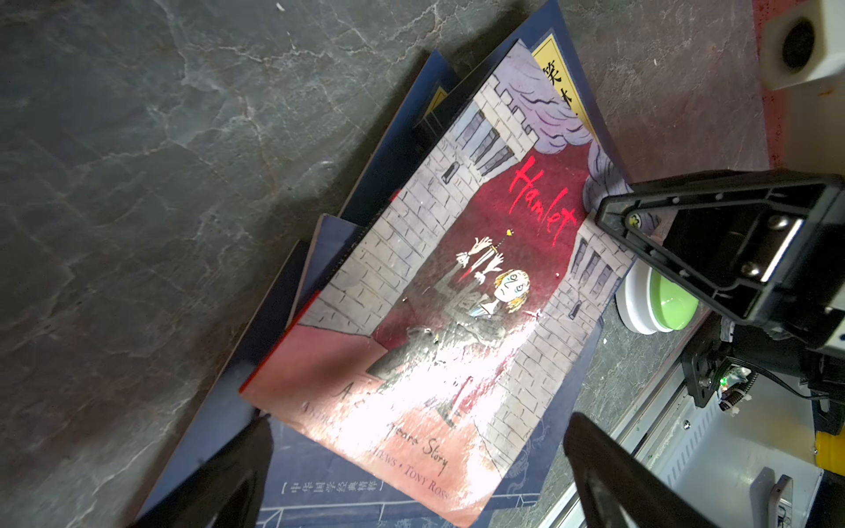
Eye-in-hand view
In the camera image, which side of the yellow label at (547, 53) is the gripper on: left or right?
A. right
B. left
B
Pick up or down. In the frame, which way is the yellow label from the cover at (420, 365)?
A. down
B. up
B
With the yellow label as the goal, is the required motion of the cover at (420, 365) to the left or to the right in the image?
A. right
B. left
A
